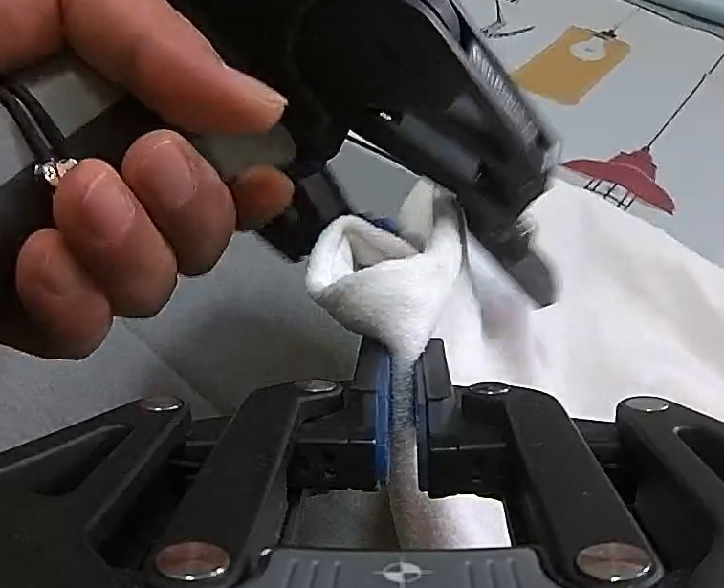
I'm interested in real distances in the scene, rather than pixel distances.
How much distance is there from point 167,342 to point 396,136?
0.211m

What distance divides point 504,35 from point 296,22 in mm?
444

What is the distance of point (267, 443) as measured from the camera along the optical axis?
86 mm

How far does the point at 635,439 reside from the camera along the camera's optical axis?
0.085 m

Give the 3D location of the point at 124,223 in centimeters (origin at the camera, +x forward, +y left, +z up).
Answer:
(14.7, 5.1, 1.4)

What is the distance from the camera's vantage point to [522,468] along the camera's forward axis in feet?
0.265

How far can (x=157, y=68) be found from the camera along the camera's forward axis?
0.149 m

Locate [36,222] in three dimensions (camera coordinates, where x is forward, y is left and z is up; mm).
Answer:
(146, 72, 14)

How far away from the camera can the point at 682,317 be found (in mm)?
328

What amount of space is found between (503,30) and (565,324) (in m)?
0.342

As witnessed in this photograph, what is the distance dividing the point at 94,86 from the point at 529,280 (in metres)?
0.167

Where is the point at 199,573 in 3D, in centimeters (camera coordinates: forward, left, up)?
(6.0, 1.5, -2.5)

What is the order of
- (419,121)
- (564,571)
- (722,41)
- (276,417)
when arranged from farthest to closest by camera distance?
(722,41) → (419,121) → (276,417) → (564,571)

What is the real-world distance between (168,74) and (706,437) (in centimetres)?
12.9

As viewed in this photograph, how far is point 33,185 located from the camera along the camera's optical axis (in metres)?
0.145

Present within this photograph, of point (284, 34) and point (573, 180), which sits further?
point (573, 180)

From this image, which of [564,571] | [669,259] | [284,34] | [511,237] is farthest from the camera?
[669,259]

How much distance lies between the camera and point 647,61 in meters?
0.525

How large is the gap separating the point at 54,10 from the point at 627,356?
27.9 centimetres

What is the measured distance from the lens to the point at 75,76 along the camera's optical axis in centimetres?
15.2

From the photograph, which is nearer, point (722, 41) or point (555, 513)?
point (555, 513)

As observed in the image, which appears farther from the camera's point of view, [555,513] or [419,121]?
[419,121]

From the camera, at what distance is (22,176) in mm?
143
